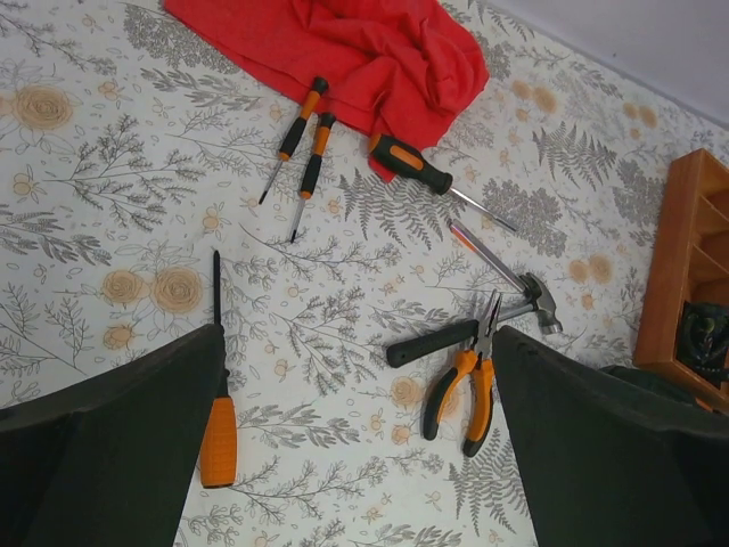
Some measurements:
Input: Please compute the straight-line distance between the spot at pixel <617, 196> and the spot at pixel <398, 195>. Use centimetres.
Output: 34.6 centimeters.
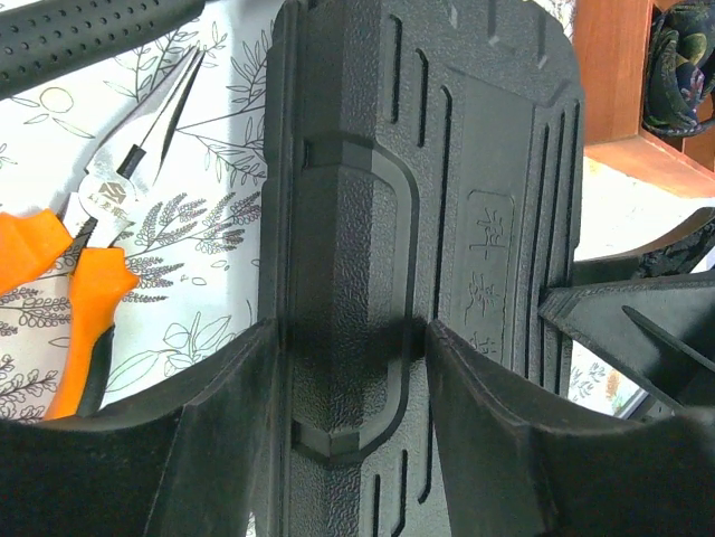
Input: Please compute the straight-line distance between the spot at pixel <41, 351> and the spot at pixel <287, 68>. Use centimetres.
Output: 11.8 centimeters.
